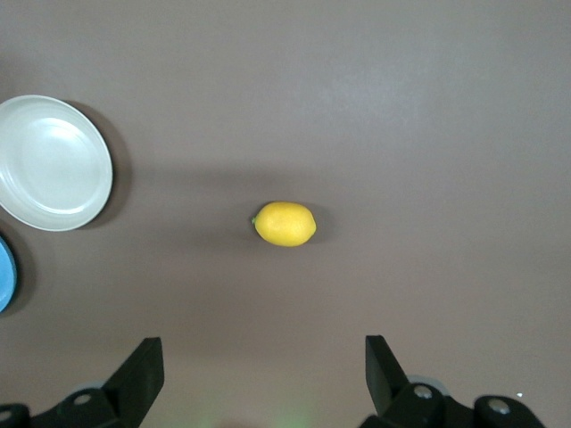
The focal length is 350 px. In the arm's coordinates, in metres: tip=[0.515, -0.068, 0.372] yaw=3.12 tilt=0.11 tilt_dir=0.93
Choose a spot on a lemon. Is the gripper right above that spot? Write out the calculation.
Lemon: pixel (284, 223)
Going straight down, the gripper lands at: (292, 210)
Gap right in the image ≈ -0.012 m
Gap up in the image ≈ -0.016 m
Image right, in the arm's axes = (cos(yaw), sin(yaw)) = (cos(3.12), sin(3.12)) = (-1.000, 0.022)
Image up, in the arm's axes = (-sin(yaw), cos(yaw)) = (-0.022, -1.000)
Move = gap right × image right + gap up × image up = -0.012 × (-1.000, 0.022) + (-0.016) × (-0.022, -1.000) = (0.012, 0.016) m
New position = tip + move = (0.515, -0.068) + (0.012, 0.016) = (0.527, -0.052) m
Distance to move = √(0.012² + 0.016²) = 0.02000 m
Lined up (within 0.02 m)? 0.02000 ≥ 0.02, so no
